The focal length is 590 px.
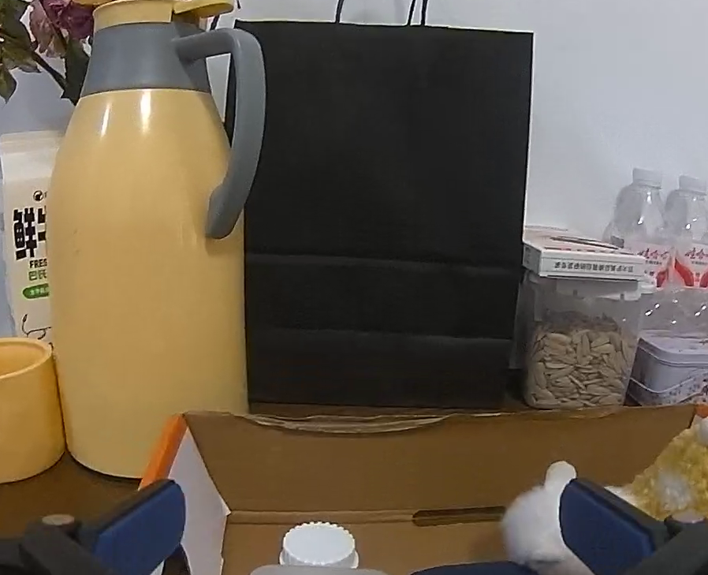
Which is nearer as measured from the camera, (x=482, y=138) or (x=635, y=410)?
(x=635, y=410)

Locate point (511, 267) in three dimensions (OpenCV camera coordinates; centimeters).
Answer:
(13.1, -1.8, 48.1)

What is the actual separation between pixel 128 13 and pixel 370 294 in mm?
291

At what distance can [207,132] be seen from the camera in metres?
0.354

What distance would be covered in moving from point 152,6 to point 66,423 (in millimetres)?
284

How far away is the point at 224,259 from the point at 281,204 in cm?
12.8

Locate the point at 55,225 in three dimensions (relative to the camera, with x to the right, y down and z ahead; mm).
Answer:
(-190, -42, 341)

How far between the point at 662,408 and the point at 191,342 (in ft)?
0.994

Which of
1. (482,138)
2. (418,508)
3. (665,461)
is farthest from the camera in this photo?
(482,138)

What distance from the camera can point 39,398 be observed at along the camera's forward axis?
352 millimetres

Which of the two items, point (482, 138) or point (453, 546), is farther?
point (482, 138)

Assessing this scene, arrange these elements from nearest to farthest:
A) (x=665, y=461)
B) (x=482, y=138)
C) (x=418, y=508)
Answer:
(x=665, y=461)
(x=418, y=508)
(x=482, y=138)

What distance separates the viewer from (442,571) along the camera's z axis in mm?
247

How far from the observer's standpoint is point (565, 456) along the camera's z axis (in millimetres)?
333

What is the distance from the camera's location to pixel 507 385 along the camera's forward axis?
539mm

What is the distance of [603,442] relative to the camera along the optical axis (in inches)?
13.11

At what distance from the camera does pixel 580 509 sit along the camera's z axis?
0.395 feet

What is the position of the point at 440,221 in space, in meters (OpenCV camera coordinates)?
(0.071, -0.055, 0.480)

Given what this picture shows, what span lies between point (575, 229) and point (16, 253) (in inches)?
21.10

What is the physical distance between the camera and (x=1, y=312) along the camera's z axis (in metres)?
0.606

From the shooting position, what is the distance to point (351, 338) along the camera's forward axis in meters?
0.496

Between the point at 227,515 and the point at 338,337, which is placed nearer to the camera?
the point at 227,515

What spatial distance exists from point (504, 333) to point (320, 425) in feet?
0.774
